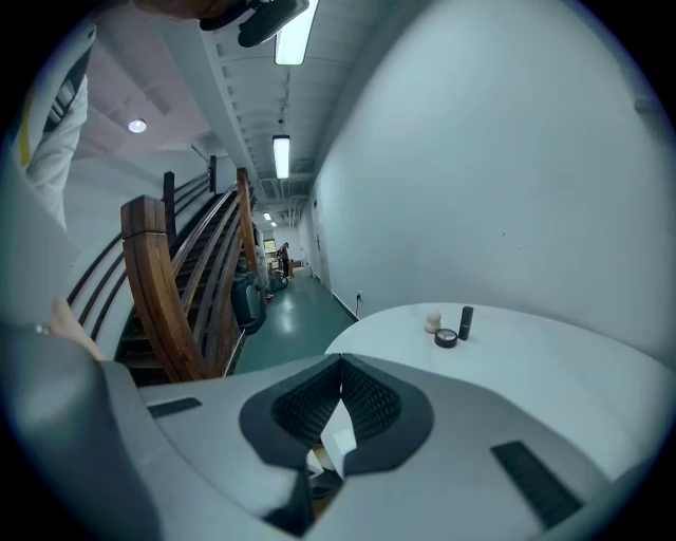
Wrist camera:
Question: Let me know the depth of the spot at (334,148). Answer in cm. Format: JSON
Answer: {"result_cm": 169.5}

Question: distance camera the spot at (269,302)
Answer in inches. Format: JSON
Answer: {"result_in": 116.2}

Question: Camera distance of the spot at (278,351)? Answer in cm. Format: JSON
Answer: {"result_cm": 149.9}

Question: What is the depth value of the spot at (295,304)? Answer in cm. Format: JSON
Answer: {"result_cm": 272.5}

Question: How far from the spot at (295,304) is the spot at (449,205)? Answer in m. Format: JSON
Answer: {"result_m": 2.645}

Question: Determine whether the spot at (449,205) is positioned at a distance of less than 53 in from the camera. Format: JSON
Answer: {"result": true}

